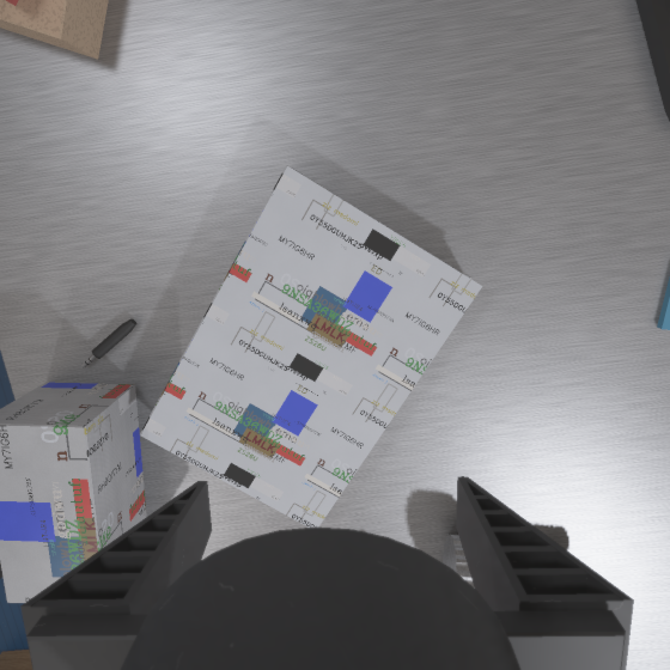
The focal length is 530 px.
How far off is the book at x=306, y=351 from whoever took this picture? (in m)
0.328 meters
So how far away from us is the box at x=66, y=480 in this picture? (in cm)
31.1 centimeters
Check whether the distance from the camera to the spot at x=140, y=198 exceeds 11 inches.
yes
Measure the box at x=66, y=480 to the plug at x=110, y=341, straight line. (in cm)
9.3 centimeters
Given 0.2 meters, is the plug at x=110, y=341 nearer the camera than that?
no
